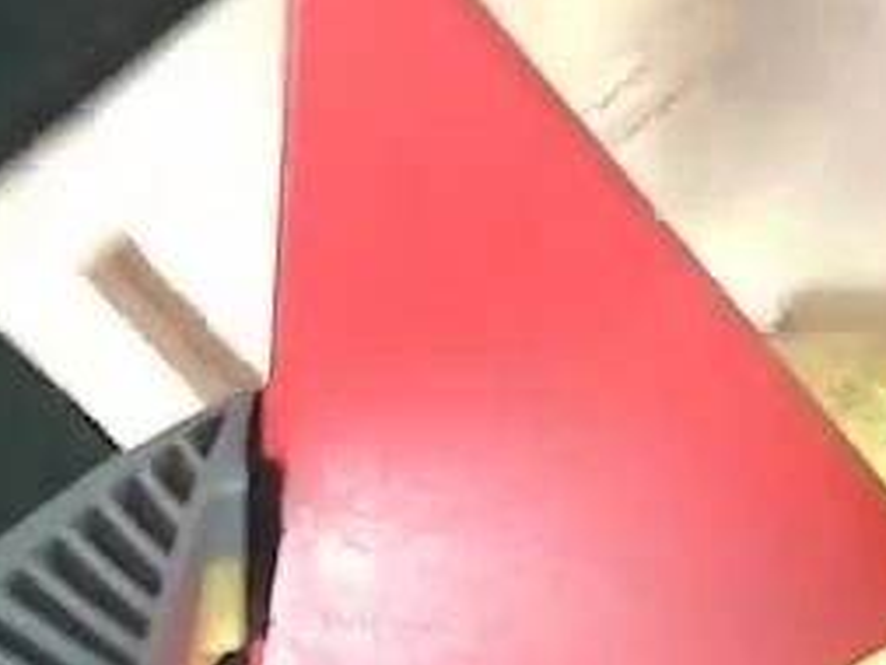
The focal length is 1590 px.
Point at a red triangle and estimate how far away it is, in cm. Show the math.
Pixel: (583, 537)
Edges: (262, 429), (860, 461)
Size in the image = sqrt((860 - 262)^2 + (461 - 429)^2) = 599 px
Real size: about 4.5 cm
Depth = focal length * real size / size in the image = 1590 * 4.5 / 599 = 11.9 cm
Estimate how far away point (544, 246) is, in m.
0.115
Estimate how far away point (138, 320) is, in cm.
15.6
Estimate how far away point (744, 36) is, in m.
0.143
